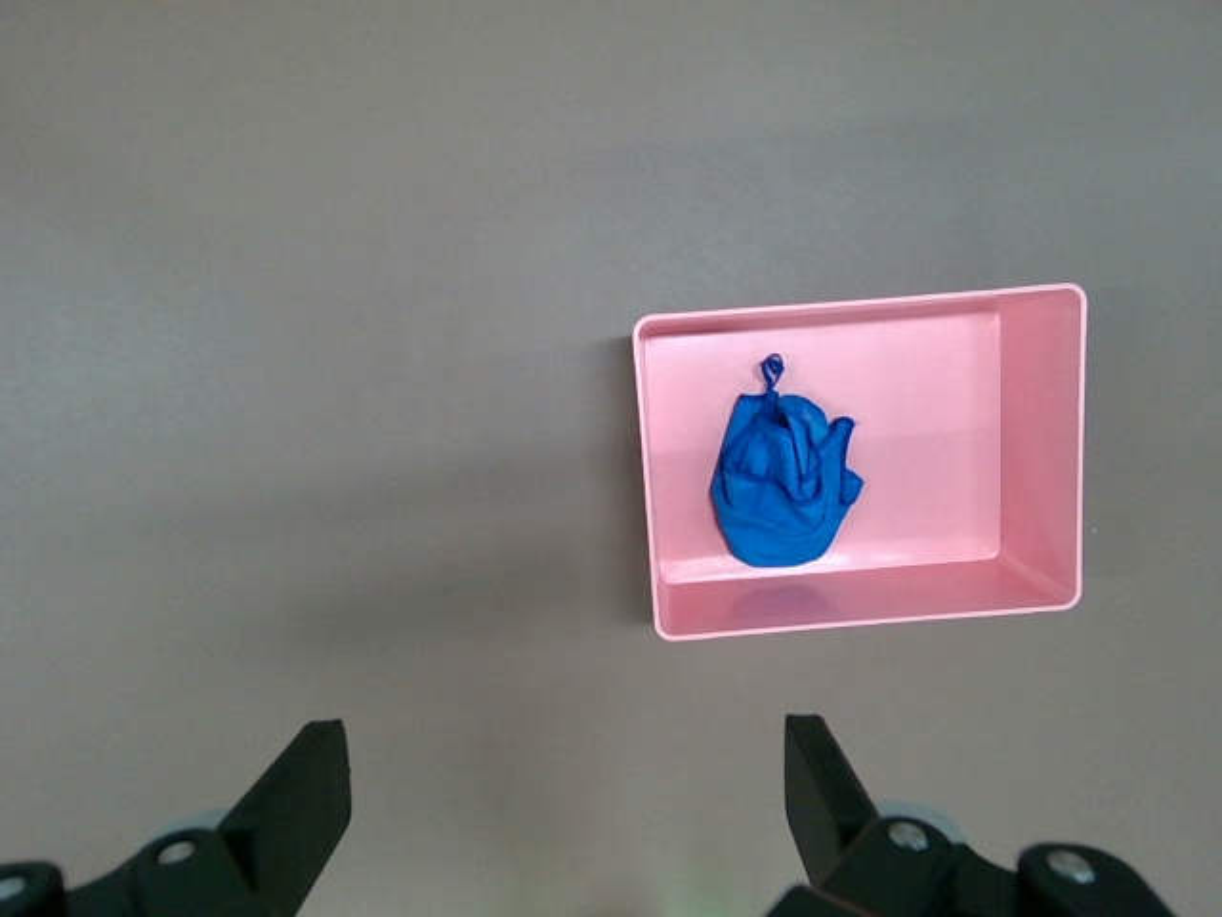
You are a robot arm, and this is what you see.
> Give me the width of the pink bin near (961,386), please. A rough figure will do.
Around 33 centimeters
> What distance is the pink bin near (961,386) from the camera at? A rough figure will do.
Around 62 centimeters
